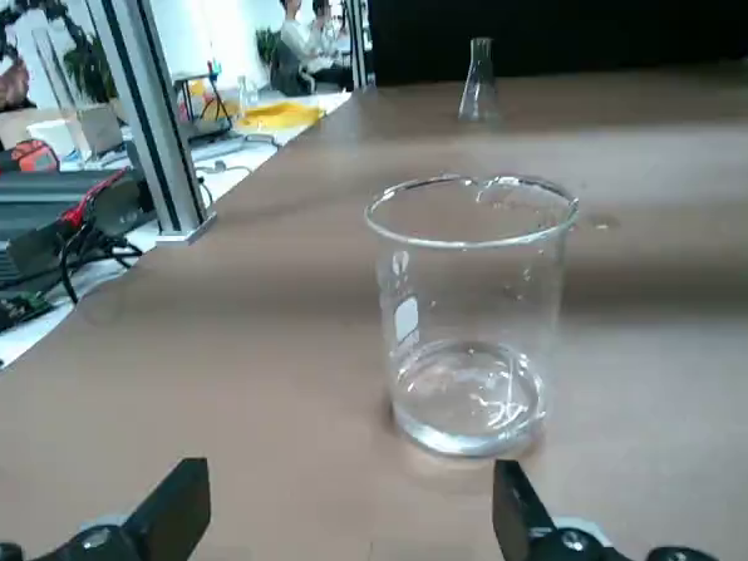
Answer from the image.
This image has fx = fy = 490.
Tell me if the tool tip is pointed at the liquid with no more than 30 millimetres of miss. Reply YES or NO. NO
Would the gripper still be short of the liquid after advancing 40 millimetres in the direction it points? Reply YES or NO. YES
